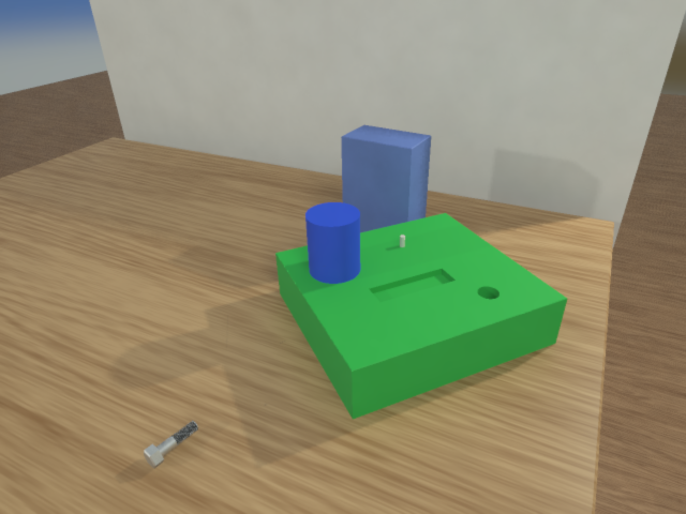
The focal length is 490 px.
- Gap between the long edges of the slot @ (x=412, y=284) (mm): 20
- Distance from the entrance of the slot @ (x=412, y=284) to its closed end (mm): 6
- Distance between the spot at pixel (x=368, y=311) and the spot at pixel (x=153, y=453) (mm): 174
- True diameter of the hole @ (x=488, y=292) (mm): 17
